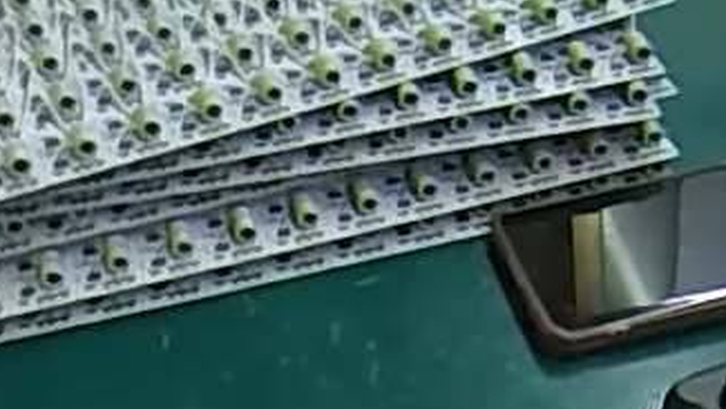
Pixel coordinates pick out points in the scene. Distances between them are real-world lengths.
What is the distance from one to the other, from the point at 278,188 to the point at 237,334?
2.34 inches

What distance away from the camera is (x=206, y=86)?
479mm

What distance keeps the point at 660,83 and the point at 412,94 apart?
0.314ft

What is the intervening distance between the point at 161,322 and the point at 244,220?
0.153 ft

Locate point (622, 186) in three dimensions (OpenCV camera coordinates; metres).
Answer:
(0.098, -0.007, 0.481)

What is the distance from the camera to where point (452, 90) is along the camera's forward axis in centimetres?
47.1

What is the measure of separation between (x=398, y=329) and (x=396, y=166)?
0.068 metres

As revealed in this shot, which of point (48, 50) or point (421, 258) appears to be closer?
point (421, 258)

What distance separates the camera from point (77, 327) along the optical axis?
0.452m

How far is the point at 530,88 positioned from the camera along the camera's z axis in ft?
1.547

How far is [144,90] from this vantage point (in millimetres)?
486

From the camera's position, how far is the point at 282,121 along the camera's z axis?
46.3cm

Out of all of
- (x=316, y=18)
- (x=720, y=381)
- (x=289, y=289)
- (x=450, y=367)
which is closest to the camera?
(x=720, y=381)

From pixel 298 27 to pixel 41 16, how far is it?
115 millimetres

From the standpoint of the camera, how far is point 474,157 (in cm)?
47.1

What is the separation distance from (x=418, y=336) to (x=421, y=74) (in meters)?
0.103

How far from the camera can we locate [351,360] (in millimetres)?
421

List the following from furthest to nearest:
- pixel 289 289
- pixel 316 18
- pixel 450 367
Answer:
pixel 316 18, pixel 289 289, pixel 450 367

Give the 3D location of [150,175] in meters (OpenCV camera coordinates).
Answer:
(-0.074, -0.010, 0.460)

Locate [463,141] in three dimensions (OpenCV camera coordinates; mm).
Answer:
(37, -23, 470)

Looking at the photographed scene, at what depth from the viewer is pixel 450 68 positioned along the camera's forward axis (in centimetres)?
47.6

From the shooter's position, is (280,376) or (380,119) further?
(380,119)

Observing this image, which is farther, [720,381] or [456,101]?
[456,101]
